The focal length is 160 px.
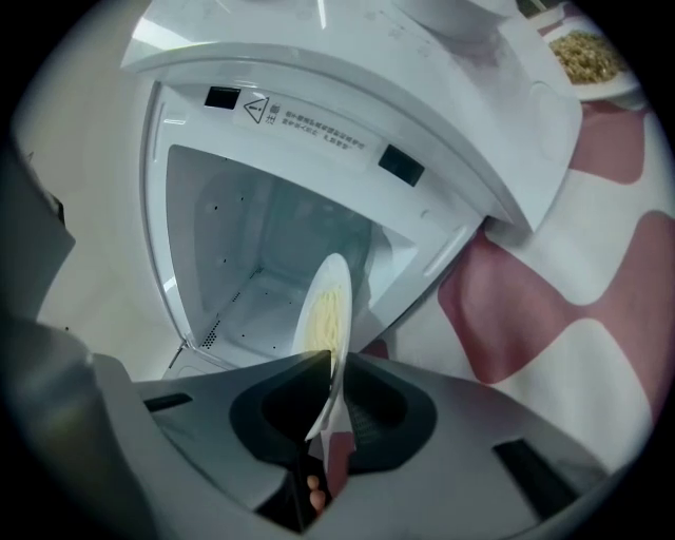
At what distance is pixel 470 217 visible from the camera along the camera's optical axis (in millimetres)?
66

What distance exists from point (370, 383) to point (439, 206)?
0.094 meters

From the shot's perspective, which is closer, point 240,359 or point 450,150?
point 450,150

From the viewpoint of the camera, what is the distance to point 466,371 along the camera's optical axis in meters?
0.074

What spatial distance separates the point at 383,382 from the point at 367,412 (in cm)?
3.2

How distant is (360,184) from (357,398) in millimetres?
118

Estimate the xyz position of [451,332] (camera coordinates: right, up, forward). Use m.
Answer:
(0.085, -0.046, 0.098)

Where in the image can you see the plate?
[334,270]

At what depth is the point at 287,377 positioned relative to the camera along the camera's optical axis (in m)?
0.064

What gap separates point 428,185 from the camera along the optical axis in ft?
0.199

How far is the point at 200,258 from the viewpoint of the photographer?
5.55 inches

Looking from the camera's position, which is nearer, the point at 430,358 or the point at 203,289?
the point at 430,358

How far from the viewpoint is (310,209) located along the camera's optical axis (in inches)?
12.60

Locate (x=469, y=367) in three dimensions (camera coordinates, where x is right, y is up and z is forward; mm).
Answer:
(84, -62, 74)

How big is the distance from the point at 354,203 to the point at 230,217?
0.622 feet

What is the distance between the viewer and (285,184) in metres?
0.289

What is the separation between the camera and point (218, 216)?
0.151m
